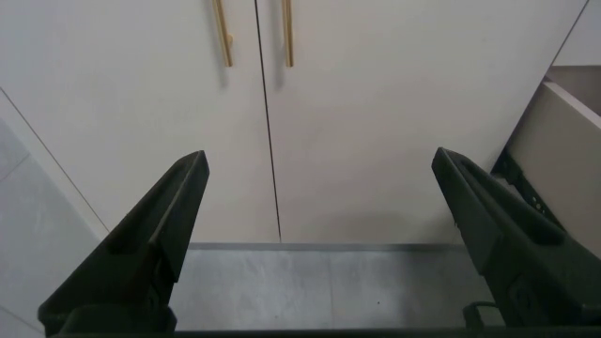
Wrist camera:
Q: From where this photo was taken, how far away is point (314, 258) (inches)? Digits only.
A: 32.9
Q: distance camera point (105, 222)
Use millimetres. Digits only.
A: 677
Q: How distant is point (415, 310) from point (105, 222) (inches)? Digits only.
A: 29.6
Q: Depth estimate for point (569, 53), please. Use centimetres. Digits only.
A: 42.2
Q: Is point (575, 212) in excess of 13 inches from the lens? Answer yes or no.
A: Yes
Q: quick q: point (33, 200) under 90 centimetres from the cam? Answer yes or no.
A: Yes
